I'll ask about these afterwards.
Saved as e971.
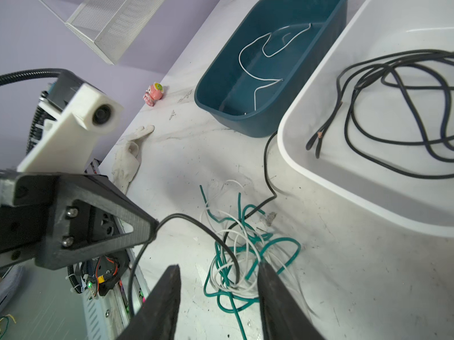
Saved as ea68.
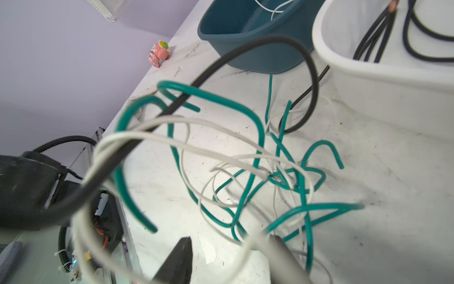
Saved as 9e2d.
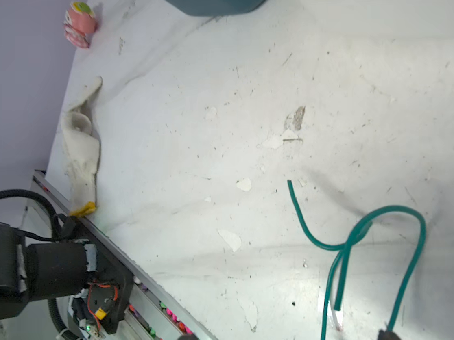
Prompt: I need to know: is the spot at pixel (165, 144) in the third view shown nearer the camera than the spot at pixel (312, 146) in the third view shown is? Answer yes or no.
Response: no

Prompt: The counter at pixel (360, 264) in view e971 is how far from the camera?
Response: 0.18 m

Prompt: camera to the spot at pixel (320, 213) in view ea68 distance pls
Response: 0.13 m

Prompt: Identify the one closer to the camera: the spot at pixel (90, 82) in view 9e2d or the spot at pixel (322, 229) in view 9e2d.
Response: the spot at pixel (322, 229) in view 9e2d

